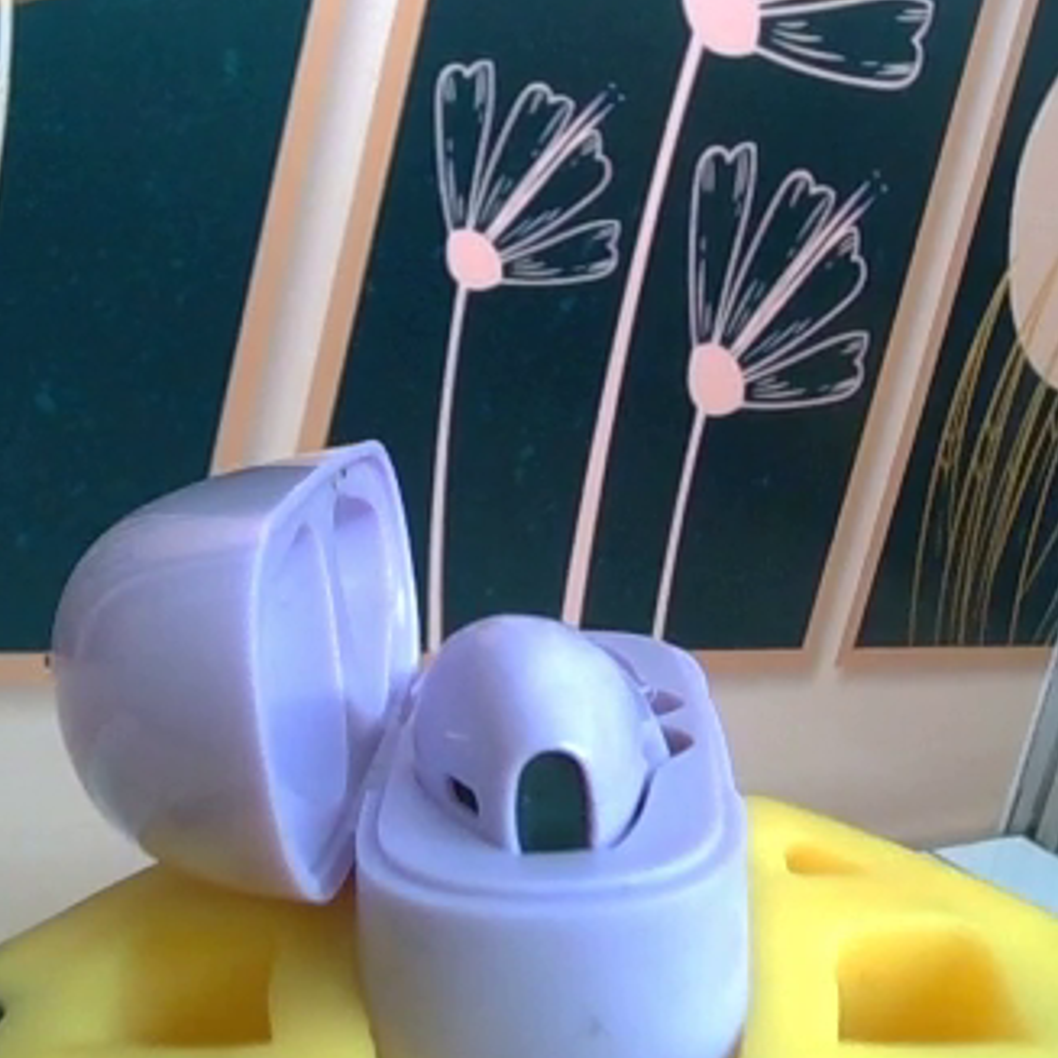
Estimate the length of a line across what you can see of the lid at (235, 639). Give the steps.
Actual span ≈ 2.3 cm
Edges: (214, 480), (269, 894)
Apparent span = √((269 − 214)² + (894 − 480)²) = 418 px
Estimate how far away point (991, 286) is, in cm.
70.3
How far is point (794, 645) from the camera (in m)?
0.679
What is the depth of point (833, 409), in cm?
65.3
